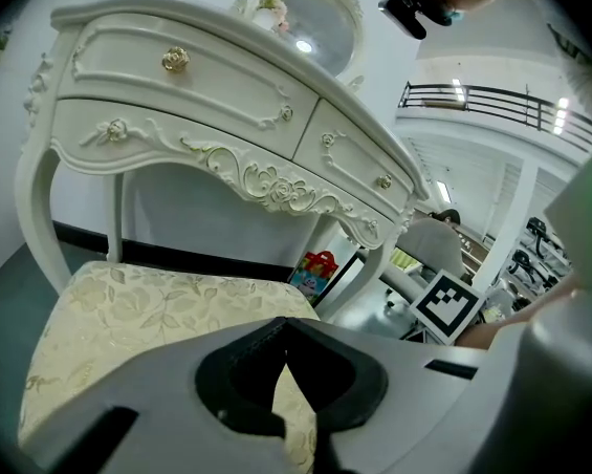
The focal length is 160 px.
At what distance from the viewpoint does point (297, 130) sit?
0.222 meters

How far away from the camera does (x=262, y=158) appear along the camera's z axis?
0.725 ft

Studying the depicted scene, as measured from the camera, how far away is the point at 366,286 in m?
0.552

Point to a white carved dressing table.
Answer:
[212,90]

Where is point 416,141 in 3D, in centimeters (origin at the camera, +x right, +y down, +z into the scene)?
(256.7, -201.2, 262.7)

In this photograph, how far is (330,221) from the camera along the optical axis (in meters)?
0.795

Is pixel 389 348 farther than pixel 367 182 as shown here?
No

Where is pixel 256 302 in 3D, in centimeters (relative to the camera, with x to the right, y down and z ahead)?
(-5.2, 8.7, 19.5)

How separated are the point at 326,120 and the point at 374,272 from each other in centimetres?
48.9

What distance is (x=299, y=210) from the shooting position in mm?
289

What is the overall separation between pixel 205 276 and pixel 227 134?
198 mm

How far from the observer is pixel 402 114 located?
90.97 inches

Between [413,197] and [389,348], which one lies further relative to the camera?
[413,197]

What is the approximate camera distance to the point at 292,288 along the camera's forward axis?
0.267 metres

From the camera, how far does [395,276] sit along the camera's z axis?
59.7 centimetres

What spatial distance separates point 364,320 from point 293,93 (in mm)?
1294

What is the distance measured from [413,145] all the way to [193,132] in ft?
14.099

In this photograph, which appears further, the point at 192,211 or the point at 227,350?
the point at 192,211
